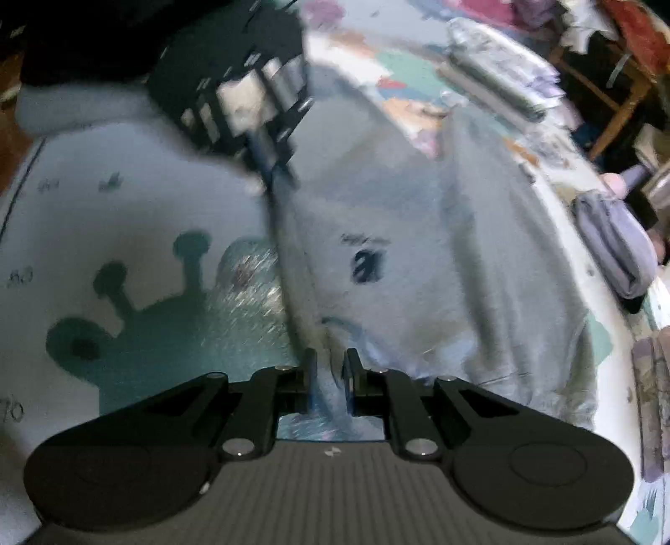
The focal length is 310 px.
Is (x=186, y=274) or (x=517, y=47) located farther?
(x=517, y=47)

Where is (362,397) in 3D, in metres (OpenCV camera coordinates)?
(0.010, 0.035, 0.091)

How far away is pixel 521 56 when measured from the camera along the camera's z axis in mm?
404

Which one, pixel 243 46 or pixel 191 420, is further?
pixel 243 46

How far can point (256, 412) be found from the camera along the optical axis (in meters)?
0.07

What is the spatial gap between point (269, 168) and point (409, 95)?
35.0cm

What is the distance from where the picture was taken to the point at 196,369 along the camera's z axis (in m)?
0.17

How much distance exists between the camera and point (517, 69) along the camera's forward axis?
422mm

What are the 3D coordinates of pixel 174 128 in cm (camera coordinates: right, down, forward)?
(-16.3, -16.1, 26.7)

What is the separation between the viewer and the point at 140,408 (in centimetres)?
6.1

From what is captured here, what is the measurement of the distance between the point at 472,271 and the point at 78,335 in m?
0.29

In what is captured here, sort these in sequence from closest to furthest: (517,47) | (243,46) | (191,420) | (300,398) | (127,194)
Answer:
(191,420), (300,398), (243,46), (127,194), (517,47)

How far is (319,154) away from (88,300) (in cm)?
22.4

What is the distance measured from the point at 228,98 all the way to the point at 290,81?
18.9 centimetres

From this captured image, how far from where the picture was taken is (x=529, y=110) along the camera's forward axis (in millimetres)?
467

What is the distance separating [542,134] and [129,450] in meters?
0.90

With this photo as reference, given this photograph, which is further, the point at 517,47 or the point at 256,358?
the point at 517,47

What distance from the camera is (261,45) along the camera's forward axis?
6.44 inches

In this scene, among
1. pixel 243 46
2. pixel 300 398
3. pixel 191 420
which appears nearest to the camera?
pixel 191 420

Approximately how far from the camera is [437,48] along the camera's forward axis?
0.76 m

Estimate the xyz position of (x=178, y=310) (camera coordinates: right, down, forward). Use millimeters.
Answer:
(-98, 18, 183)

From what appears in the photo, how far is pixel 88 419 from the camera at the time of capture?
0.13 meters

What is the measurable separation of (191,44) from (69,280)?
18.9 centimetres
